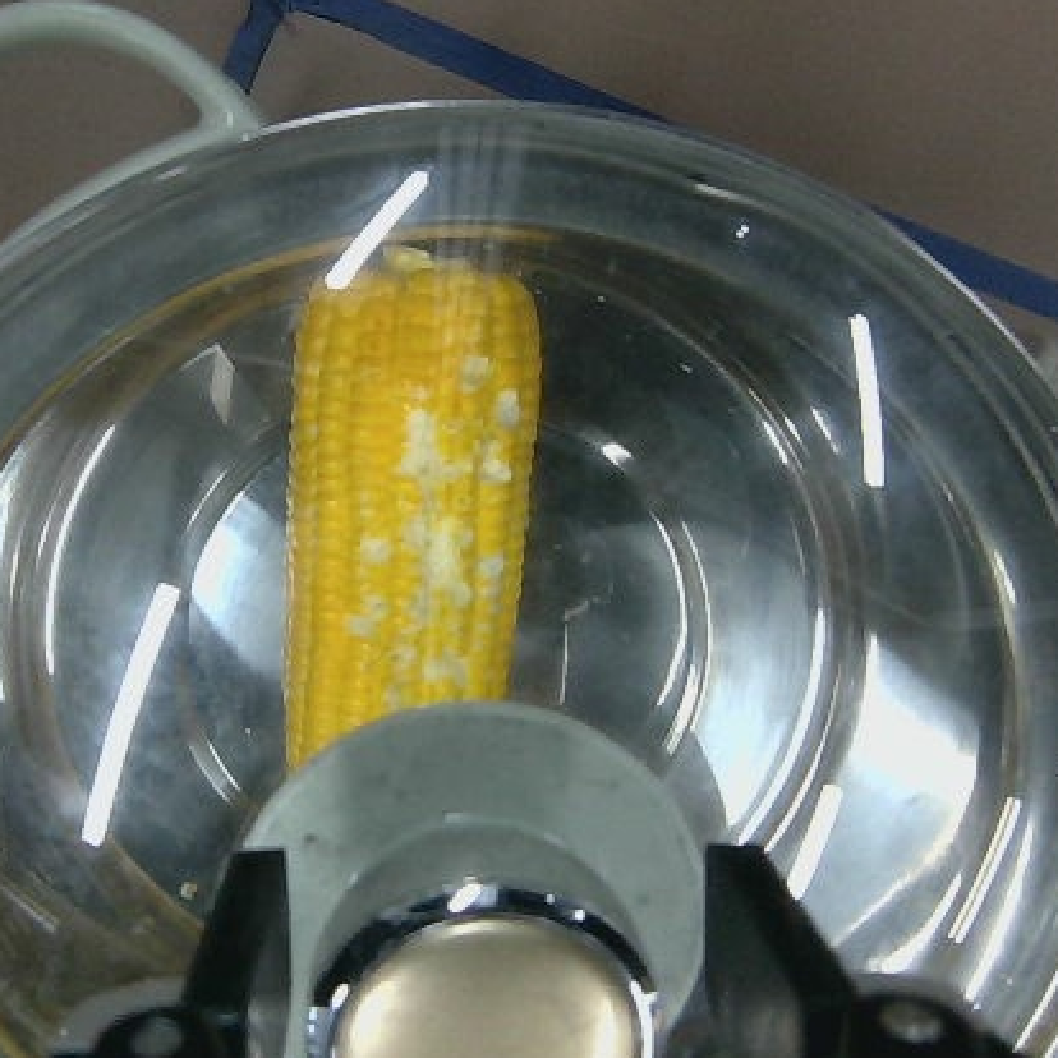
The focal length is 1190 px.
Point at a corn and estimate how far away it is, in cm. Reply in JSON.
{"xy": [415, 366], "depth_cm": 22.1}
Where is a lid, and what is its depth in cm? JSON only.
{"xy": [836, 576], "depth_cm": 26.6}
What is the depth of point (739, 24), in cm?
30.0
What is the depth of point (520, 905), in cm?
14.5
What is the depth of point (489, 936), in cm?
14.4
